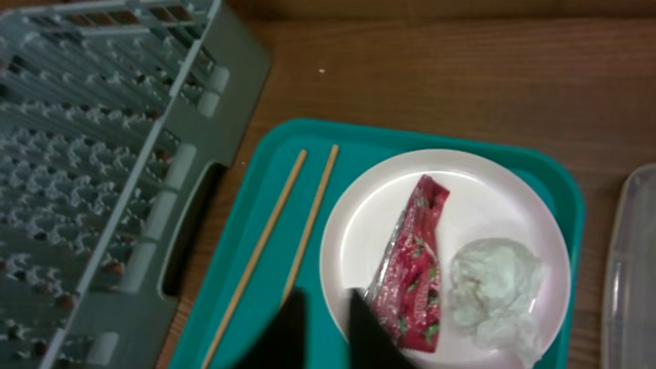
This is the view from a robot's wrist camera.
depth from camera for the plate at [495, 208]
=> 10.5 inches
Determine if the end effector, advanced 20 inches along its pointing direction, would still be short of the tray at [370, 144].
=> No
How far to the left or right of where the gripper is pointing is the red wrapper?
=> Right 2.3 inches
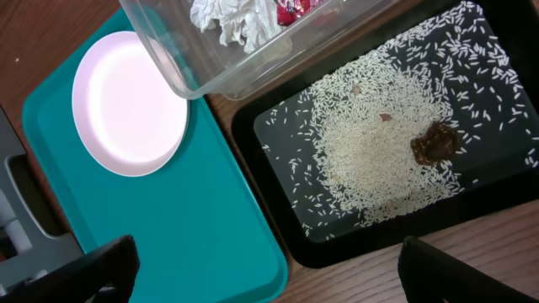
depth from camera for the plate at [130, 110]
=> 14.6 inches
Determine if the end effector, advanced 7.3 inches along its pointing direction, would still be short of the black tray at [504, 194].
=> No
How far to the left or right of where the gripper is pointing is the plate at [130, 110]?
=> Left 7.4 inches
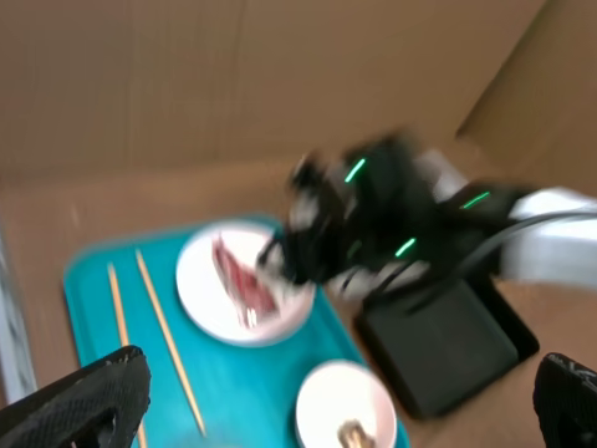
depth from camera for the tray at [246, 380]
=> 19.1 inches
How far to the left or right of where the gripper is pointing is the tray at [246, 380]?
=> Left 4.5 inches
